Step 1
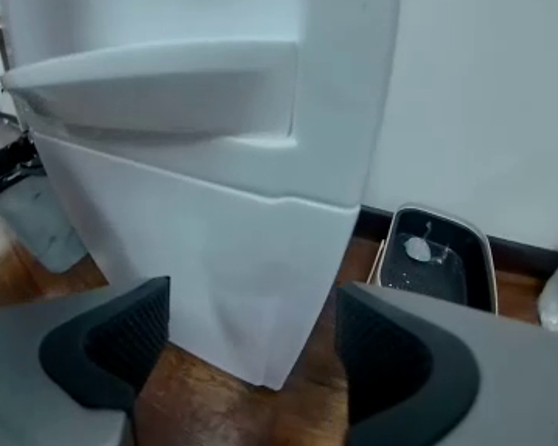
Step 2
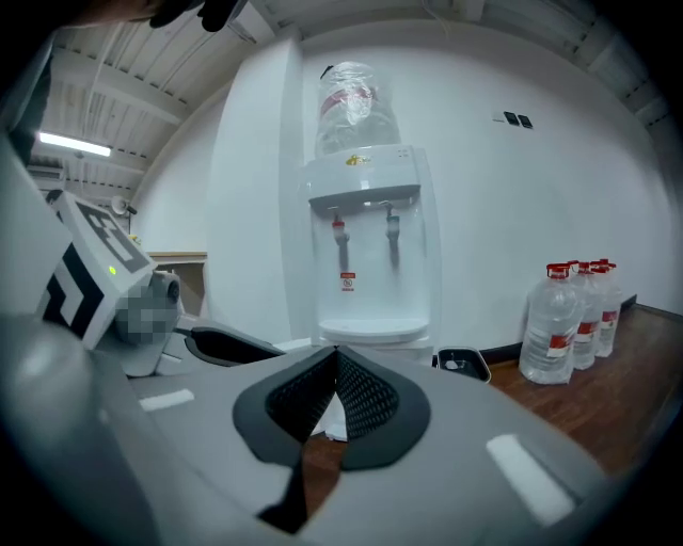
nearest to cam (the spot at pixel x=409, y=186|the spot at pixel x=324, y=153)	The spot at pixel x=409, y=186.
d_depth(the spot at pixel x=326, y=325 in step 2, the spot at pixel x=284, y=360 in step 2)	26.2 cm.
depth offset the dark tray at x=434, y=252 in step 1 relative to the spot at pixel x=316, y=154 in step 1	29.9 cm.
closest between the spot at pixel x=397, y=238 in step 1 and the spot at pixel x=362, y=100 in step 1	The spot at pixel x=362, y=100 in step 1.
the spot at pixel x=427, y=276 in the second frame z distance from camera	29.9 cm.
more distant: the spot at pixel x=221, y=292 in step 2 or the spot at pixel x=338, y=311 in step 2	The spot at pixel x=221, y=292 in step 2.
